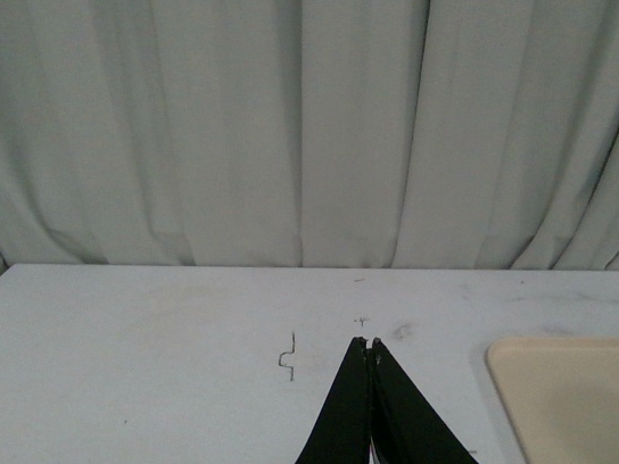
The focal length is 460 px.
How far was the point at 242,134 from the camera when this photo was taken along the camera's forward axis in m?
0.49

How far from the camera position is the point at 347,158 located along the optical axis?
0.50 meters

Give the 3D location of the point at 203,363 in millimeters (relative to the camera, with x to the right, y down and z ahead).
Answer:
(-108, 134, 459)

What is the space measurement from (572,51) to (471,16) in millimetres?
117

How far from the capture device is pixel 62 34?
437mm

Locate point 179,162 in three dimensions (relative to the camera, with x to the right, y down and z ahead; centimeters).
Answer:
(-14.5, -7.7, 50.9)

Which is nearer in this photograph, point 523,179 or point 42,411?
point 42,411

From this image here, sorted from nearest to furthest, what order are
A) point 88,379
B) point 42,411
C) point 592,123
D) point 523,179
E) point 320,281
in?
point 42,411 → point 88,379 → point 592,123 → point 523,179 → point 320,281

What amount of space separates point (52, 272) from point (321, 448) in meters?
0.65

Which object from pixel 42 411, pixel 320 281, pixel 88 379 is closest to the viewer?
pixel 42 411

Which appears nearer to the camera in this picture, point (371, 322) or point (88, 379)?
point (88, 379)

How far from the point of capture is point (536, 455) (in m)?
0.36

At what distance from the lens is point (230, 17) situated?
1.416 feet

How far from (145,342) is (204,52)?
30.5 centimetres

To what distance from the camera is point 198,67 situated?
0.45 metres

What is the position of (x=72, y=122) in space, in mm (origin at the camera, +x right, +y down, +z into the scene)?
(-251, -116, 484)

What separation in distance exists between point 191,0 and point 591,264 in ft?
1.88

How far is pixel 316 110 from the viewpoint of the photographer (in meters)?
0.47

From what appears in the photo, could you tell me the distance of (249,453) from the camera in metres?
0.37

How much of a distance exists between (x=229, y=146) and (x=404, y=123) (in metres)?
0.19

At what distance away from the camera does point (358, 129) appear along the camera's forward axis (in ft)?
1.59

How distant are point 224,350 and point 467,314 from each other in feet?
0.91
